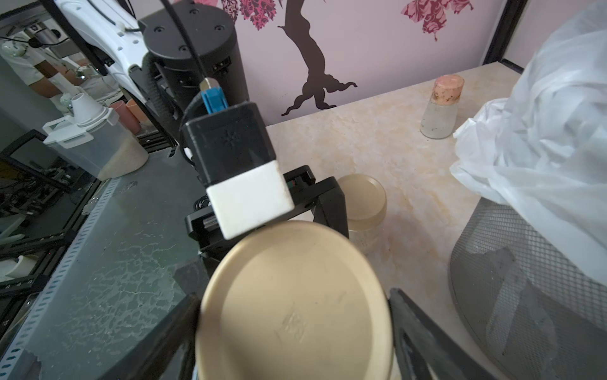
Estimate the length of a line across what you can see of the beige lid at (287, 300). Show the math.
Physical span ≈ 7.9 cm
Edges: (202, 300), (386, 300)
Span in pixels = 386 - 202 = 184 px
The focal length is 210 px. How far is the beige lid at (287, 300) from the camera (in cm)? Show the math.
Distance from the camera = focal length · physical span / span in pixels = 210 · 7.9 / 184 = 9.0 cm
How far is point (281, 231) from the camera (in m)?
0.097
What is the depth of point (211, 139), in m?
0.082
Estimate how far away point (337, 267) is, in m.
0.094
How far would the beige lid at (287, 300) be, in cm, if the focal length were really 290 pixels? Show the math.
Distance from the camera = focal length · physical span / span in pixels = 290 · 7.9 / 184 = 12.5 cm
